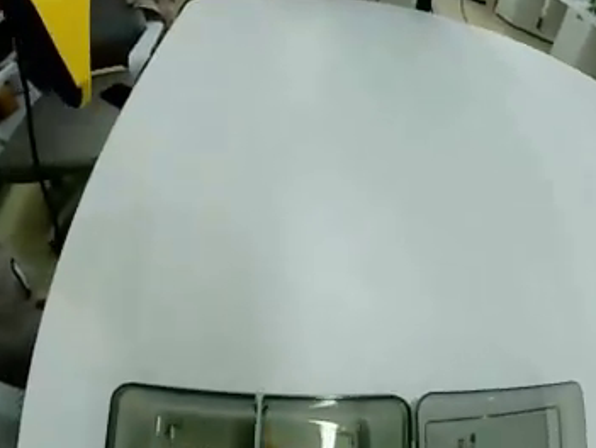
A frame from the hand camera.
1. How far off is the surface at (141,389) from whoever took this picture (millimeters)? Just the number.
113
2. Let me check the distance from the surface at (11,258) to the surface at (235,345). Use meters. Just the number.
0.297
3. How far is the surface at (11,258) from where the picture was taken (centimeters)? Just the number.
29.2
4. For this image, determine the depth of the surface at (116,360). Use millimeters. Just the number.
161
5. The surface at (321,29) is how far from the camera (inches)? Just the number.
16.7
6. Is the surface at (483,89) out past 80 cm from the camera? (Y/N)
N.
